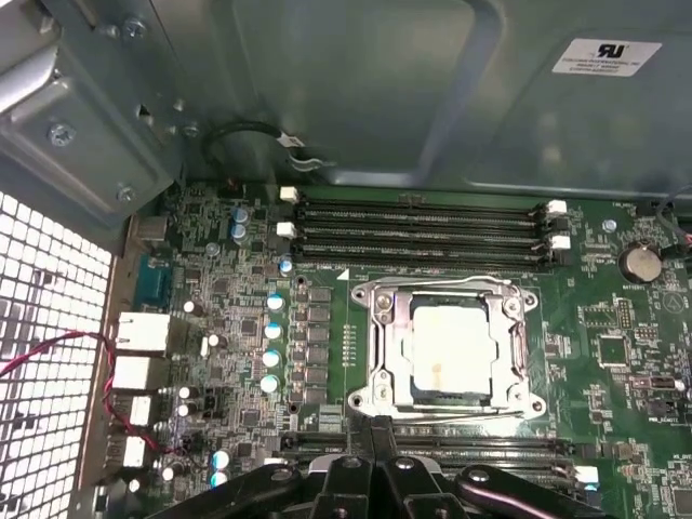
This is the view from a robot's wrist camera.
| the grey metal case at x=357, y=96 / the cpu at x=449, y=348 distance | 0.13 meters |
| camera distance the round silver battery at x=640, y=262 minus the grey metal case at x=357, y=96 | 0.06 meters |
| the surface at x=521, y=471 depth (from camera) | 0.21 meters |
| deeper of the green circuit board at x=250, y=357 and the surface at x=349, y=481 | the green circuit board at x=250, y=357 |
| the surface at x=324, y=354 depth estimate | 0.22 meters |
| depth to the cpu at x=449, y=348 | 0.22 meters |
| distance between the green circuit board at x=250, y=357 and the surface at x=521, y=471 | 0.15 meters |
| measured distance the round silver battery at x=640, y=262 to the surface at x=601, y=360 | 0.06 meters |
